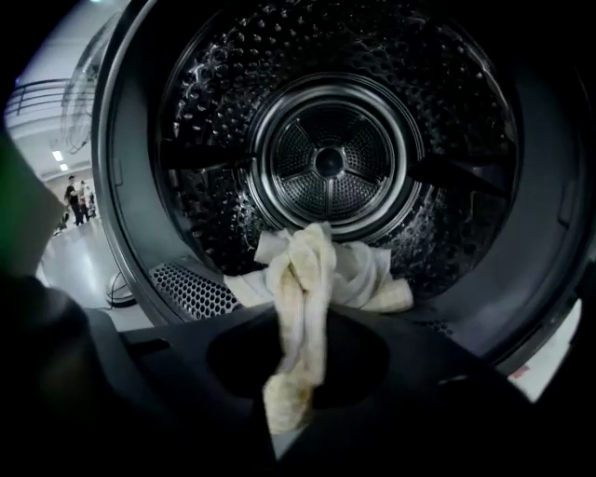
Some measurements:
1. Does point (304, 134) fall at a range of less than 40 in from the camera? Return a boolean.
true
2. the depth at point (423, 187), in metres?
0.311
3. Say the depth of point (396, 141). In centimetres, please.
33.4
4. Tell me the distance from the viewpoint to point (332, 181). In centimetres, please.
45.4
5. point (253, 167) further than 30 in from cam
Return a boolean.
false
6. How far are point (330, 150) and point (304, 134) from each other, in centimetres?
10.3
